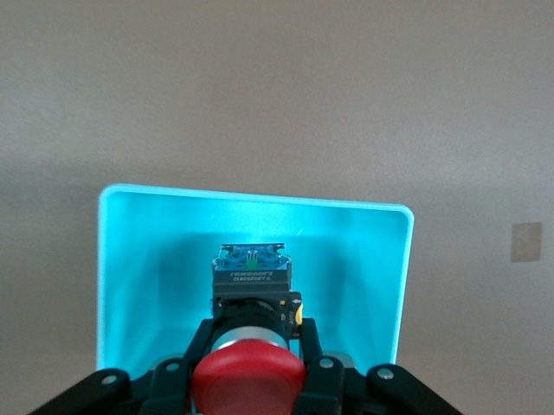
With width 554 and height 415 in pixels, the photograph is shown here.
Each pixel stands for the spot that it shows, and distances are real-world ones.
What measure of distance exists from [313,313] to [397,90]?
0.161 m

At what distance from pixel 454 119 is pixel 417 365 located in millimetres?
180

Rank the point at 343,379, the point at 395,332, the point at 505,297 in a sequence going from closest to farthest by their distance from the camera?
the point at 343,379, the point at 395,332, the point at 505,297

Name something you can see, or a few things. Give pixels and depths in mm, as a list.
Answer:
- red button (248, 380): 104 mm
- cyan walls (122, 277): 167 mm

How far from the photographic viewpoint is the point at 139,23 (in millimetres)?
201

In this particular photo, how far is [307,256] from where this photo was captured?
0.227 meters

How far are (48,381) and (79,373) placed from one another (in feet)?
0.066

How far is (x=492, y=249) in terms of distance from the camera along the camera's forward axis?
0.243 meters

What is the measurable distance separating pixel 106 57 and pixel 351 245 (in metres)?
0.194

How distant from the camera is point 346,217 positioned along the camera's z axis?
0.738ft

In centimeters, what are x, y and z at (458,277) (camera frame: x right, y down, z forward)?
(13.0, 4.8, 24.3)

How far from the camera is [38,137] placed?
203mm

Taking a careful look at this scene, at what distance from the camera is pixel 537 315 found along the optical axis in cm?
25.3

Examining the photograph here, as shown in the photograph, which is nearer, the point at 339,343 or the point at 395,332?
the point at 395,332

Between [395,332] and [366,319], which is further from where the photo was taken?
[366,319]

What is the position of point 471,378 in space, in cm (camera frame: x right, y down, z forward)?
(14.7, 12.8, 25.4)

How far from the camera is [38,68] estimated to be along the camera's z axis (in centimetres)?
19.8

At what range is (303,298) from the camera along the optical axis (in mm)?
230
